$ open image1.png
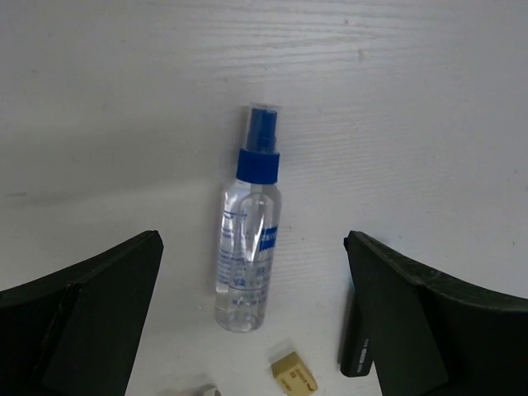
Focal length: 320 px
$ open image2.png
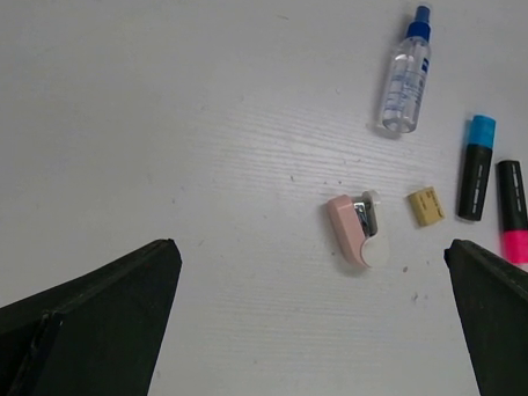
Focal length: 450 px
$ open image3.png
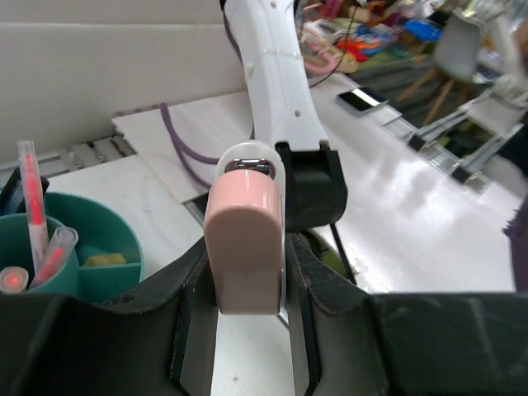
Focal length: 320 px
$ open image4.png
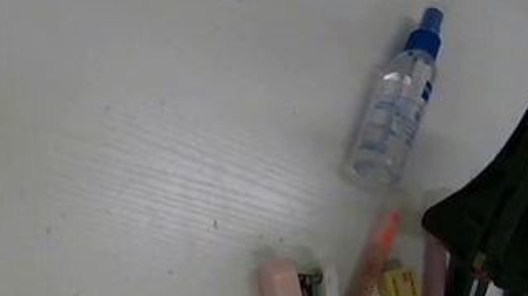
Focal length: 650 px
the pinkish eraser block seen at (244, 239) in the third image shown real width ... 0.02 meters
